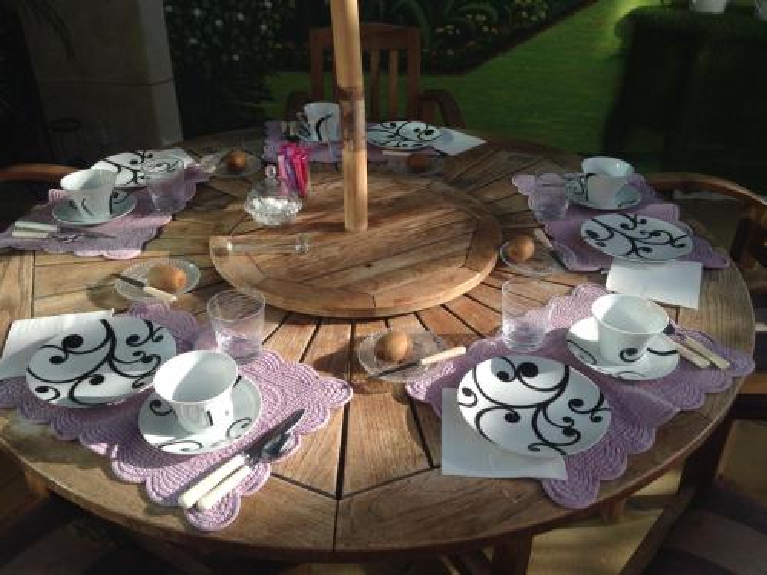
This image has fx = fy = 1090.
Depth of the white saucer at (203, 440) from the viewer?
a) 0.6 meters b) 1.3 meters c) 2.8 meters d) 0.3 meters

b

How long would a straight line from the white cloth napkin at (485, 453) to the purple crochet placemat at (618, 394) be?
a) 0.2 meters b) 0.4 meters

a

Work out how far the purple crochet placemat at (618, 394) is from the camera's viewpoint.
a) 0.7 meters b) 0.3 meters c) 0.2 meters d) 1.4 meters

d

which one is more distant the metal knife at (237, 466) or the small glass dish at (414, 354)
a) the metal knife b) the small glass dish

b

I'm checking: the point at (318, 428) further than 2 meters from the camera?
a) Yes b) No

b

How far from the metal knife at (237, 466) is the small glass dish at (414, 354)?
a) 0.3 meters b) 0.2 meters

a

